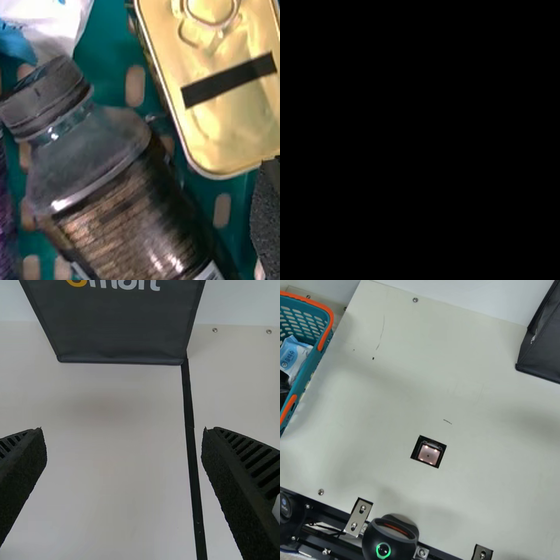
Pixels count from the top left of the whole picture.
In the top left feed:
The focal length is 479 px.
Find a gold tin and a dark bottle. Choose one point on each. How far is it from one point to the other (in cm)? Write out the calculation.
Gold tin: at (242, 116), depth ~ 20.7 cm
Dark bottle: at (132, 247), depth ~ 19.6 cm
Gap across the image ~ 7.2 cm
Depth gap = 20.7 - 19.6 = 1.1 cm
Total distance = sqrt(gap across the image**2 + depth gap**2) = sqrt(7.2**2 + 1.1**2) = 7.3 cm
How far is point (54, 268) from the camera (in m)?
0.273
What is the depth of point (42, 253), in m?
0.270
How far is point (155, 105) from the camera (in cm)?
25.1
